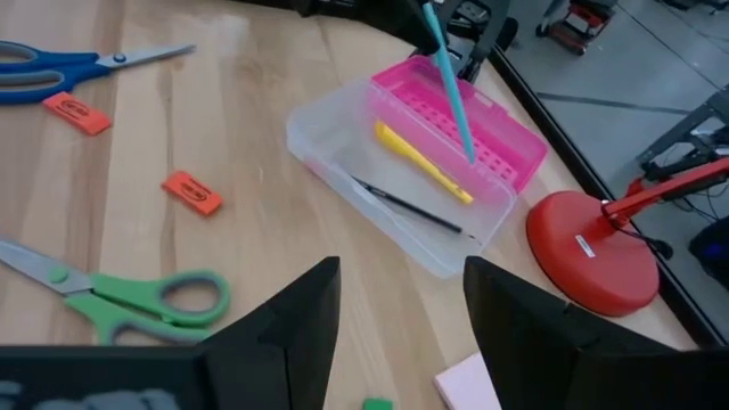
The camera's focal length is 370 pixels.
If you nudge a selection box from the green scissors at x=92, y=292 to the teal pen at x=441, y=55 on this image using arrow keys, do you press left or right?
right

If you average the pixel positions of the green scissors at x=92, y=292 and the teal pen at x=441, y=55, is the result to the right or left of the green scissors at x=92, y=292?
right

